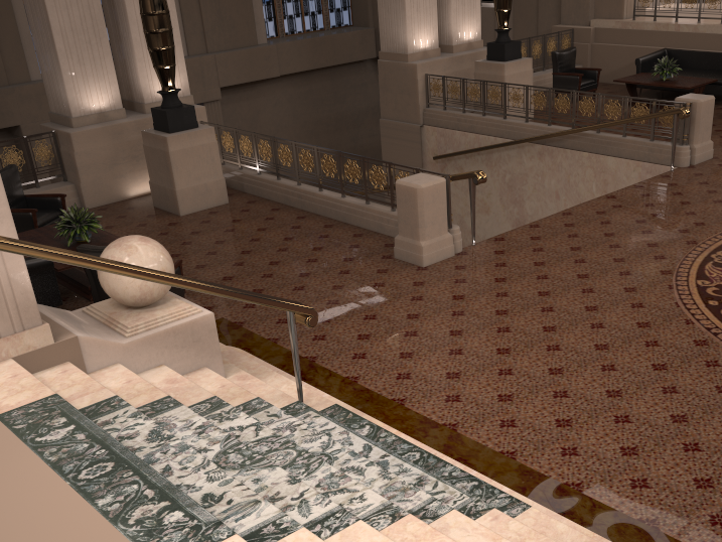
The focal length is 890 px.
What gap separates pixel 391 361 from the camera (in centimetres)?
707

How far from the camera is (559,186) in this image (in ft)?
44.0

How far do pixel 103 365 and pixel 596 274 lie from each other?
15.7 feet

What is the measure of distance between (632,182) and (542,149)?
5.38 feet

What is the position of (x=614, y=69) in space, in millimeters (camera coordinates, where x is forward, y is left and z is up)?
(17566, -4869, 3823)

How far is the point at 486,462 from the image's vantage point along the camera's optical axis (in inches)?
219

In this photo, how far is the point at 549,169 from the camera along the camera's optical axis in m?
13.5

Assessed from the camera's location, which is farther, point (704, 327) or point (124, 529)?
point (704, 327)

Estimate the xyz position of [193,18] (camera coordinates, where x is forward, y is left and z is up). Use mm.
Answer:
(20168, 3524, 5271)

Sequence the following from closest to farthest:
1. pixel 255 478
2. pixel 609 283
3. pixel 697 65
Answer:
pixel 255 478 < pixel 609 283 < pixel 697 65

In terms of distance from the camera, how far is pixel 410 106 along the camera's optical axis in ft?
50.8

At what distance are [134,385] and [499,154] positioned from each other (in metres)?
9.74

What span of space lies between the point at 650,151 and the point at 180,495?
9828mm

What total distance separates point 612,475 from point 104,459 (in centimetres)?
302

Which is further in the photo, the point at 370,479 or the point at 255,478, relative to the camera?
the point at 370,479

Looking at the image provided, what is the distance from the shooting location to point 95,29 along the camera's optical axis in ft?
39.2

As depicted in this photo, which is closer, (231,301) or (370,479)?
(370,479)

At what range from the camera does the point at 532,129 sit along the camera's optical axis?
535 inches

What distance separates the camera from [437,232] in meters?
9.07

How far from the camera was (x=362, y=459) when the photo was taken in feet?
16.1

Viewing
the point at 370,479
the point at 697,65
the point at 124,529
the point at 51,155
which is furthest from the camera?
the point at 697,65

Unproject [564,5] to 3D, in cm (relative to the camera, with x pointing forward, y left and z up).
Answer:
(1839, -404, 518)

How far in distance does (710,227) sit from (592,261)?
64.2 inches
